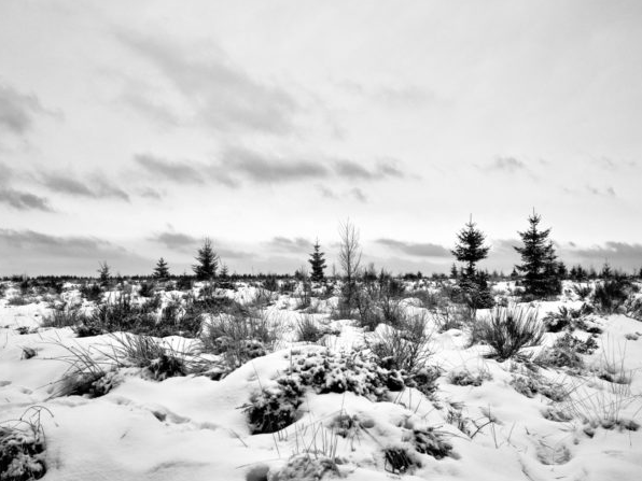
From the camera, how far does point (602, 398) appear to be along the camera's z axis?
3.47m

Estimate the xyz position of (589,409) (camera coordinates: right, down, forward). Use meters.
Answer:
(2.44, 1.54, 3.30)

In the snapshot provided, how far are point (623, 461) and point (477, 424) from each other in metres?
0.87

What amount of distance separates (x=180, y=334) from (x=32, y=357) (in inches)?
70.6

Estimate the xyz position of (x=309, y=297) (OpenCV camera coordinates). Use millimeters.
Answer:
(-315, 1477, 8922)

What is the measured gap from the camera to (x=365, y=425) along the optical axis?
7.21 ft

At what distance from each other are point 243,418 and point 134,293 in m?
11.1

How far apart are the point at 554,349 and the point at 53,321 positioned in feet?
26.4

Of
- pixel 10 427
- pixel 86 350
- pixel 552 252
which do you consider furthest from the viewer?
pixel 552 252

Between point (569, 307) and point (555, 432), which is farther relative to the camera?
point (569, 307)

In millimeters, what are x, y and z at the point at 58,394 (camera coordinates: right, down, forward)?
(-2145, 1259, 2747)

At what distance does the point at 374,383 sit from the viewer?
2794 mm

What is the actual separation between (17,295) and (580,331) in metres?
16.4

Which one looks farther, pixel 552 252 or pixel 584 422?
pixel 552 252

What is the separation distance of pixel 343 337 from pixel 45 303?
9.28m

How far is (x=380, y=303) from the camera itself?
7187mm

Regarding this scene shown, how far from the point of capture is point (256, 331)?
14.6ft

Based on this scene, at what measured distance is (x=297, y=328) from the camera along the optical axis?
5.51 m

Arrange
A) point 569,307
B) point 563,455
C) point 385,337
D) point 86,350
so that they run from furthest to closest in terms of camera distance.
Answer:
1. point 569,307
2. point 385,337
3. point 86,350
4. point 563,455

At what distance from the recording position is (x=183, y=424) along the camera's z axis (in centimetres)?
222

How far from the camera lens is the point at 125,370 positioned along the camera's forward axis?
3002 mm

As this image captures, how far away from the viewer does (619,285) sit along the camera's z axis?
10.1m

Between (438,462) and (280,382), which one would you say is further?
(280,382)
